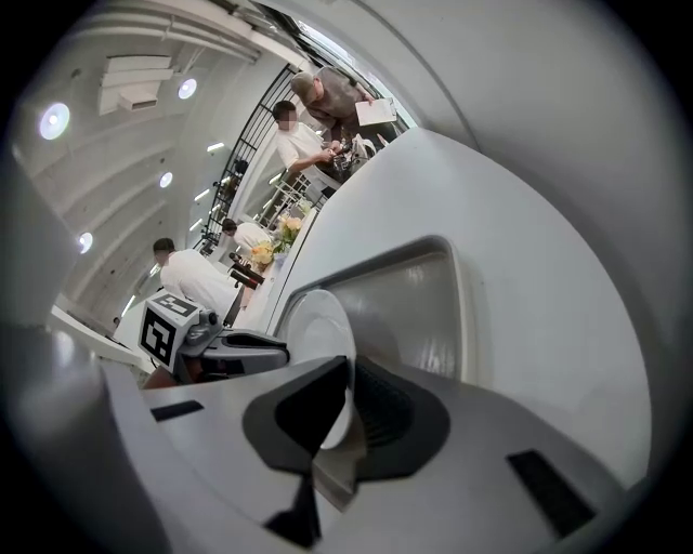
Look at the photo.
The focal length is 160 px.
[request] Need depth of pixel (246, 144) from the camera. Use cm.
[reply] 334.6 centimeters
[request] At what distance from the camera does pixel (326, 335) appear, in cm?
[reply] 14.6 centimeters
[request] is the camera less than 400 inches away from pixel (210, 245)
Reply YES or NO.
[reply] YES
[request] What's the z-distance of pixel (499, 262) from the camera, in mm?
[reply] 101 millimeters
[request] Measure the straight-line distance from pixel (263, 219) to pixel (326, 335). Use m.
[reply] 5.910 meters
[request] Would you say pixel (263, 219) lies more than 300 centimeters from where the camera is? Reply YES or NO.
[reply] YES
